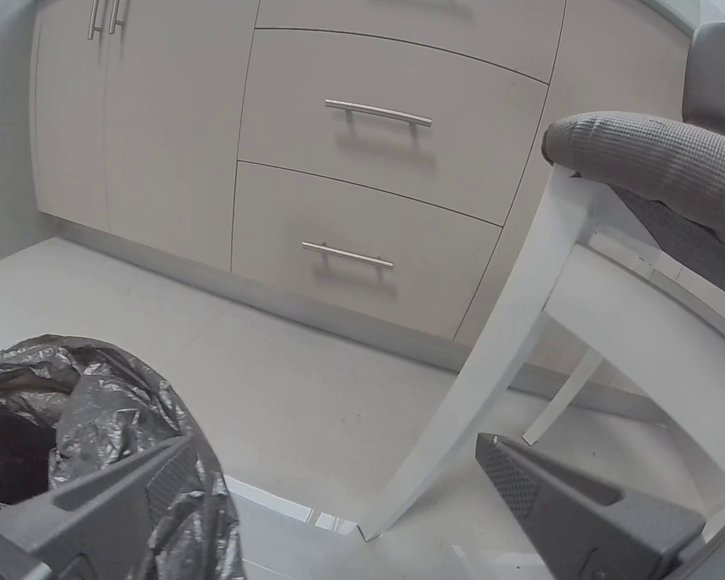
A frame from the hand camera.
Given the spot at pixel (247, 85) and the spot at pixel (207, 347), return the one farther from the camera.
spot at pixel (207, 347)

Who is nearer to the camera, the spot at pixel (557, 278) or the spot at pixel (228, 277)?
spot at pixel (557, 278)

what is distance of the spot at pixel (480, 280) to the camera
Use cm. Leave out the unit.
48

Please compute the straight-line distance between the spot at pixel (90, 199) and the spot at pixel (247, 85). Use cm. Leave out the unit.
53

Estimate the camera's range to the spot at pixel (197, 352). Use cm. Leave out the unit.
49

